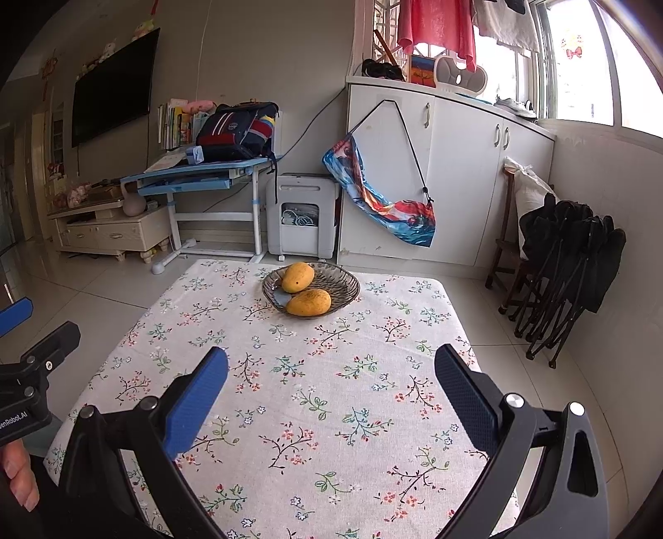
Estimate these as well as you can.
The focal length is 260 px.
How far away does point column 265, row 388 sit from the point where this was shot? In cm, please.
25.1 cm
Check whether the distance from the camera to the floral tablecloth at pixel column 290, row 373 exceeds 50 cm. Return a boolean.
False
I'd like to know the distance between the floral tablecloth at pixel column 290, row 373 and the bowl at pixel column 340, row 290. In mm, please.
179 mm
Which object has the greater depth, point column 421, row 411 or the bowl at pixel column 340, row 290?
The bowl at pixel column 340, row 290
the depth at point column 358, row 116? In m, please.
0.990 m
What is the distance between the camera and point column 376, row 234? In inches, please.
50.2 in
